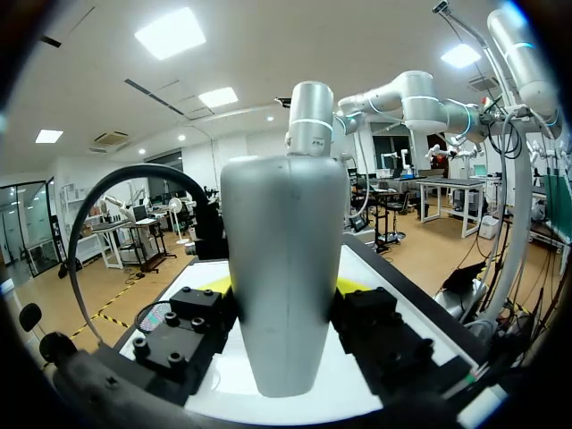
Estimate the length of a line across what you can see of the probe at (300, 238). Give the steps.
Real size ≈ 5.0 cm
Edge pixels: (229, 245), (341, 235)
Apparent size = sqrt((341 - 229)^2 + (245 - 235)^2) = 112 px
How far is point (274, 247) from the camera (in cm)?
7.3
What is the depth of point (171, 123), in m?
3.25
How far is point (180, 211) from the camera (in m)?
4.06
